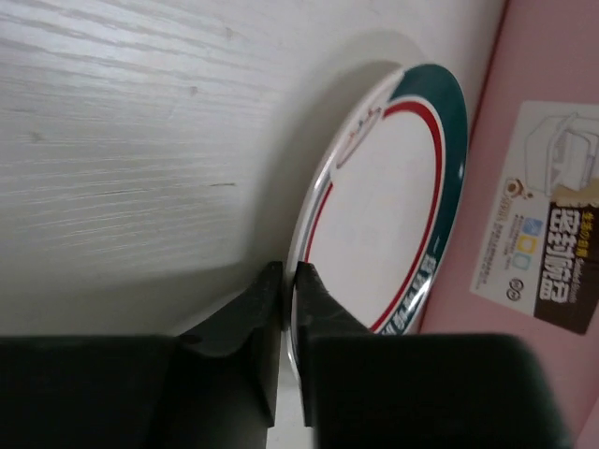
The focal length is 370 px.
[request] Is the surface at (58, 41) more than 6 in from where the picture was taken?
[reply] no
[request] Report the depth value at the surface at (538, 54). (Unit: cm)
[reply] 24.5 cm
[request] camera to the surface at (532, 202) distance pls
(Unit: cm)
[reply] 25.8 cm
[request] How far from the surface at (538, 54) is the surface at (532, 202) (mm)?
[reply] 100 mm
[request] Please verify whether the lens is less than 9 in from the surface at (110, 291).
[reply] yes
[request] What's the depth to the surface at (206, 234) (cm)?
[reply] 11.7 cm
